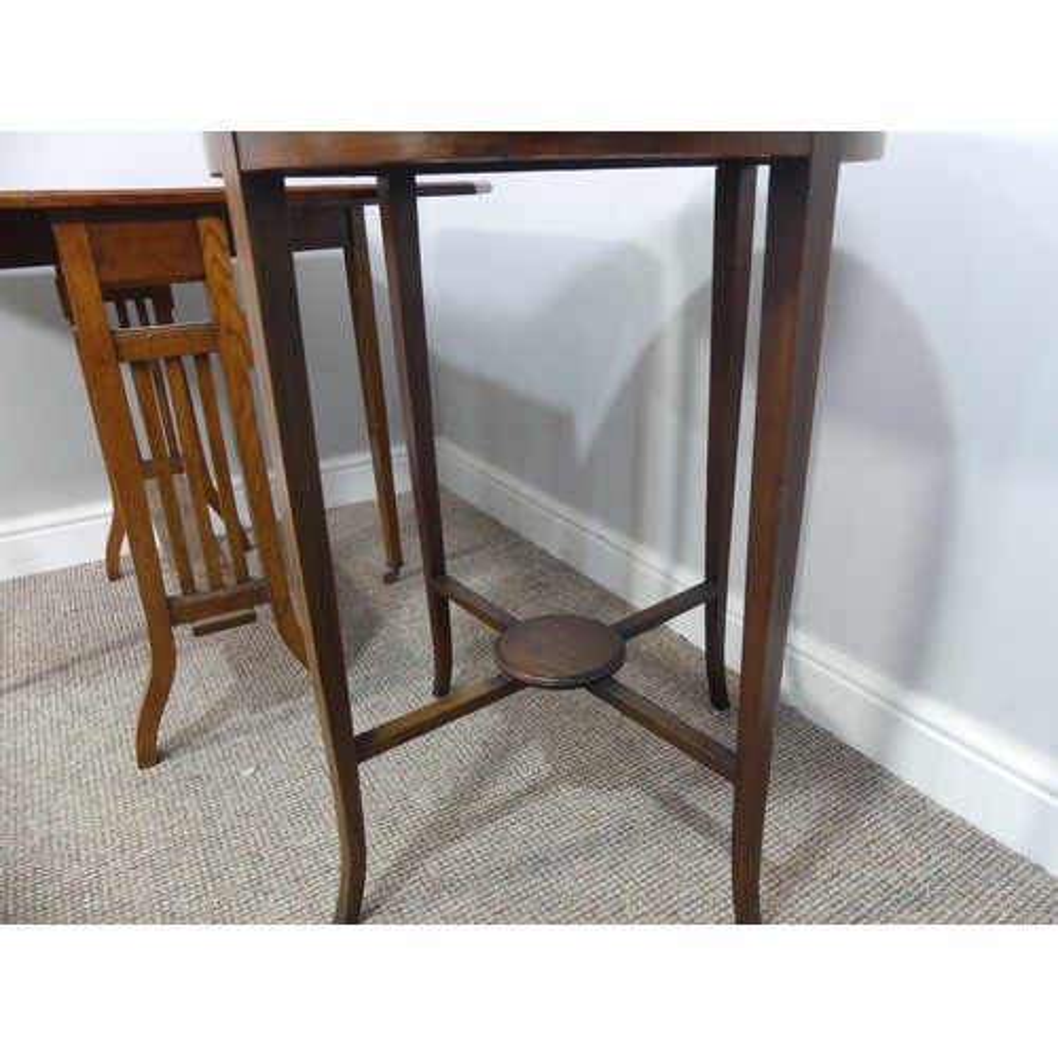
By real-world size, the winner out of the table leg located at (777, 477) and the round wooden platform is the table leg.
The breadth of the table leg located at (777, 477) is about 3.9 centimetres.
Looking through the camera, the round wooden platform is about 125.7 centimetres away.
